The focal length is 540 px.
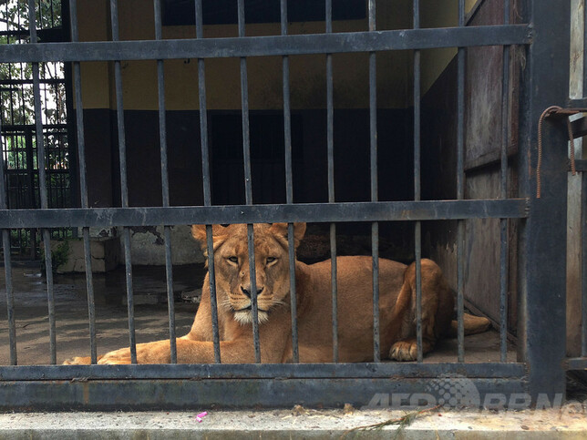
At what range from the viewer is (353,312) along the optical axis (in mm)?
3780

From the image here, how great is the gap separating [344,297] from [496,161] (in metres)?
1.93

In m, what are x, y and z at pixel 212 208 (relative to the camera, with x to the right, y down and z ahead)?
(-0.42, -0.06, 2.79)

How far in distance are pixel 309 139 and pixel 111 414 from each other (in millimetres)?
9551

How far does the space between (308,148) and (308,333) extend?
27.9 ft

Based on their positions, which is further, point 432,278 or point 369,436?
point 432,278

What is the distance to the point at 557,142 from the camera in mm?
2704

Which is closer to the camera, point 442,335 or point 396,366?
point 396,366

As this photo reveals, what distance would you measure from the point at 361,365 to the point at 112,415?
1315mm

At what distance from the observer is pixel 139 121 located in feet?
37.8

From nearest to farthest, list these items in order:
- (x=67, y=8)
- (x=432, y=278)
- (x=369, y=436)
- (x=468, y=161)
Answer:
1. (x=369, y=436)
2. (x=432, y=278)
3. (x=468, y=161)
4. (x=67, y=8)

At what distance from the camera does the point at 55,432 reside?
261 cm

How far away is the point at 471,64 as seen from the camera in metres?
5.79

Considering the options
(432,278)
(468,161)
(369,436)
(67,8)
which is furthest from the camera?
(67,8)

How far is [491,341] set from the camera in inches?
168

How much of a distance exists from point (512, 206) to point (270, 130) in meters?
9.51

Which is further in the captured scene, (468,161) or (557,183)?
(468,161)

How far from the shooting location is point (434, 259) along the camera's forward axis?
26.2 feet

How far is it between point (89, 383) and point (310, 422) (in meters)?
1.18

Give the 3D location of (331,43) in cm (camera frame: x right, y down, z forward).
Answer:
(19, -91, 278)

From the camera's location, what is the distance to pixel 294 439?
2.56m

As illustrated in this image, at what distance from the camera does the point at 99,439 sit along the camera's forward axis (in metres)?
2.60

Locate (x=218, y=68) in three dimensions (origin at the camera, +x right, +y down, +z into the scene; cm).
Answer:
(-163, -328, 1159)
